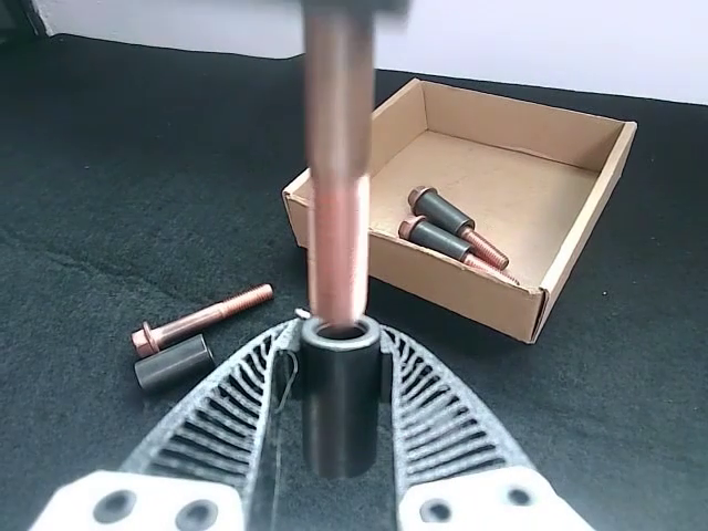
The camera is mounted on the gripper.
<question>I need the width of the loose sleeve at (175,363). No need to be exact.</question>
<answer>19 mm</answer>
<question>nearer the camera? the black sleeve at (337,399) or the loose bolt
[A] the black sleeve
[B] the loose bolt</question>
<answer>A</answer>
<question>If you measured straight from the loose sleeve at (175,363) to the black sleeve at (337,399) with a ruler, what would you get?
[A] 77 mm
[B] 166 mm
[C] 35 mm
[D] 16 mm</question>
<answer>B</answer>
